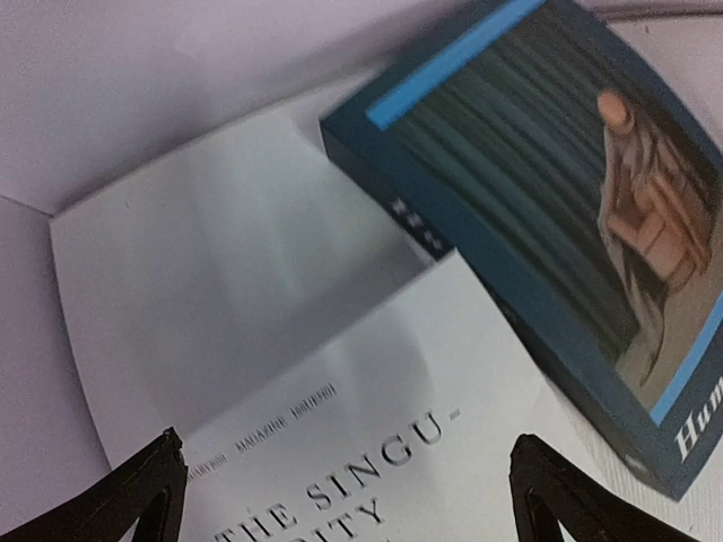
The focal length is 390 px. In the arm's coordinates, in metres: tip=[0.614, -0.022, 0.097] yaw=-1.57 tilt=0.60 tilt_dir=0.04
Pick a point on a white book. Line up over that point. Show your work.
White book: pixel (340, 452)
Going straight down, the gripper lands at: (354, 420)
Error right in the picture ≈ -0.006 m
Error up in the picture ≈ -0.014 m
Picture right, in the arm's axes = (cos(yaw), sin(yaw)) = (cos(-1.57), sin(-1.57)) = (0.001, -1.000)
Picture up, in the arm's axes = (-sin(yaw), cos(yaw)) = (1.000, 0.001)
Move = error right × picture right + error up × picture up = -0.006 × (0.001, -1.000) + (-0.014) × (1.000, 0.001) = (-0.014, 0.006) m
New position = tip + move = (0.614, -0.022) + (-0.014, 0.006) = (0.600, -0.016) m
Length of the move = √((-0.014)² + 0.006²) = 0.015 m
Lined up before moving (within 0.02 m)? 0.015 < 0.02, so yes
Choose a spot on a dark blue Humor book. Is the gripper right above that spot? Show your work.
Dark blue Humor book: pixel (542, 191)
Going straight down, the gripper lands at: (354, 420)
Error right in the picture ≈ 0.083 m
Error up in the picture ≈ 0.095 m
Picture right, in the arm's axes = (cos(yaw), sin(yaw)) = (cos(-1.57), sin(-1.57)) = (0.001, -1.000)
Picture up, in the arm's axes = (-sin(yaw), cos(yaw)) = (1.000, 0.001)
Move = error right × picture right + error up × picture up = 0.083 × (0.001, -1.000) + 0.095 × (1.000, 0.001) = (0.095, -0.083) m
New position = tip + move = (0.614, -0.022) + (0.095, -0.083) = (0.709, -0.105) m
Length of the move = √(0.095² + (-0.083)²) = 0.126 m
Lined up (within 0.02 m)? 0.126 ≥ 0.02, so no
